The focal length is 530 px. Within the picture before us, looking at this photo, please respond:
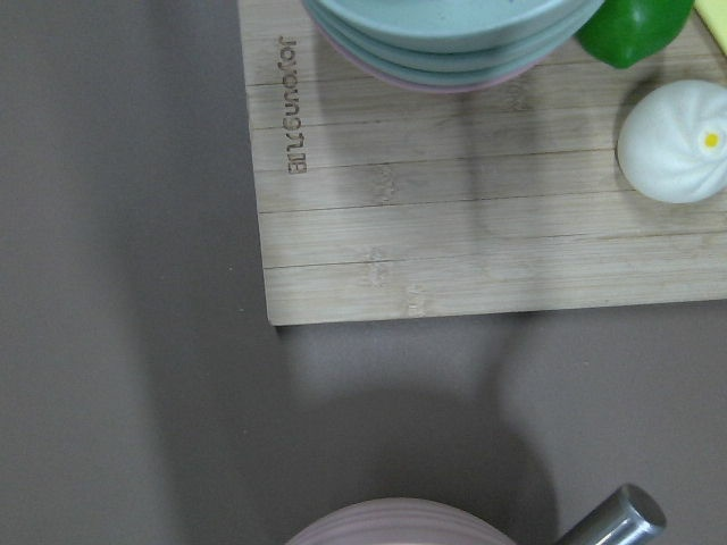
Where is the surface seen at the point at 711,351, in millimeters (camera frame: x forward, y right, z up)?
(310, 205, -48)

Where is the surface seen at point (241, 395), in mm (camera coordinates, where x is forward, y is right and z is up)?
(322, -76, -77)

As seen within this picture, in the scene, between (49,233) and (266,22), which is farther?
(49,233)

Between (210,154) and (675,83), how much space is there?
24.5 cm

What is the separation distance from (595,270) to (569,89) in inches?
3.87

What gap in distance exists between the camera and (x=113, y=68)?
0.964 feet

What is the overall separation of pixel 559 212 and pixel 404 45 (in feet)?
0.49

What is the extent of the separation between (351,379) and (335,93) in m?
0.17

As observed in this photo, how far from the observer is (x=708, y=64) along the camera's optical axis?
0.27 meters

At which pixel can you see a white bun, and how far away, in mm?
(679,142), 246 mm

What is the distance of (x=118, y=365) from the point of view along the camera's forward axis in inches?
12.62

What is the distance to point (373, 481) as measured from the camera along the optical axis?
12.91 inches

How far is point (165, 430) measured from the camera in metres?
0.33

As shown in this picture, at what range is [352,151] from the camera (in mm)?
282

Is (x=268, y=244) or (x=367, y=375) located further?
(x=367, y=375)

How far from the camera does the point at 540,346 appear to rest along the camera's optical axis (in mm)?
312

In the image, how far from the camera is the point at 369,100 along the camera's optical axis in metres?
0.28
